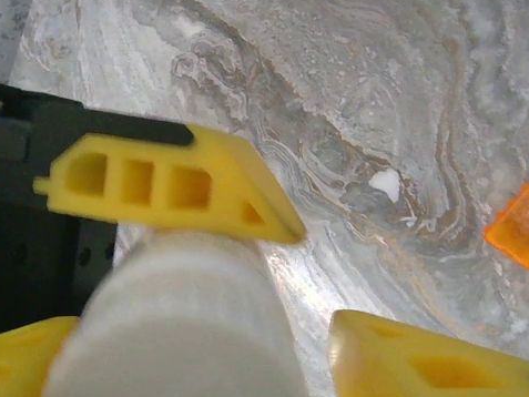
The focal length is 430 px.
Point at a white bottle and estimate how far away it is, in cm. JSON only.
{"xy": [180, 349], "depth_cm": 5.8}
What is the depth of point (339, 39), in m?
0.304
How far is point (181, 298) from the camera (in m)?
0.062
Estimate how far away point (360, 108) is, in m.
0.295
